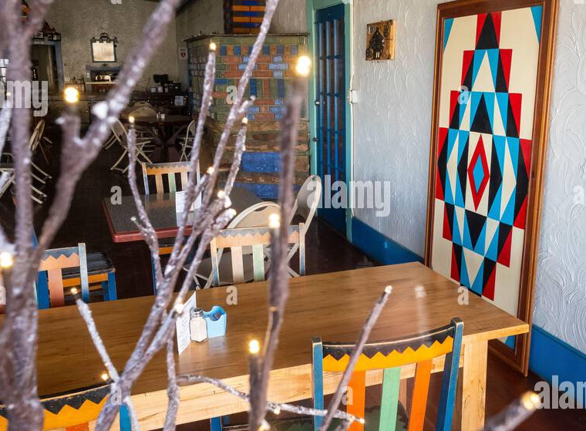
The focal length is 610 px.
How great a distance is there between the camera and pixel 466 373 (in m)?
2.07

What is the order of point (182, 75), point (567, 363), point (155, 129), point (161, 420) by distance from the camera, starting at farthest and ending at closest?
point (182, 75) > point (155, 129) > point (567, 363) > point (161, 420)

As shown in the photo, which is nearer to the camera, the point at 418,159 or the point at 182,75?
the point at 418,159

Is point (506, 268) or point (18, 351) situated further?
point (506, 268)

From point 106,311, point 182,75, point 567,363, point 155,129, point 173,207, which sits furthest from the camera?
point 182,75

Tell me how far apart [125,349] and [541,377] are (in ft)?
7.53

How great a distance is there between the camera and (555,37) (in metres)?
2.96

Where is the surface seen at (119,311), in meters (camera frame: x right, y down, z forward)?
(-0.62, 0.35, 2.28)

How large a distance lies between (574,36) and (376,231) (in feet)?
8.99

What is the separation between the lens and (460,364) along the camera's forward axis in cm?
208

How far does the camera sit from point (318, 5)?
6.27 meters

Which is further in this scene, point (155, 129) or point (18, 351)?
point (155, 129)

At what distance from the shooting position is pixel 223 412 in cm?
188

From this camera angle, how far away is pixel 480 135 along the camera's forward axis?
361 centimetres

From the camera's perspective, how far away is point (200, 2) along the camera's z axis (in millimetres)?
13908

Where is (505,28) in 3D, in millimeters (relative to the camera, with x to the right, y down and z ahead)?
(1174, -1033, 3319)

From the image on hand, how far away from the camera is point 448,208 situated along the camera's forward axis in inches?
158

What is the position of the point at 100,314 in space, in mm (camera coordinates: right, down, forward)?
(-685, 356, 2263)

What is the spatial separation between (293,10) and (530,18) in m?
4.22

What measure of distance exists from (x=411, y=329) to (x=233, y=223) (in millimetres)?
1569

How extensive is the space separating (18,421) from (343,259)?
197 inches

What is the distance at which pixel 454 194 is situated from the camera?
392 centimetres

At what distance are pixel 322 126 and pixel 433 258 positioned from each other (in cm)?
275
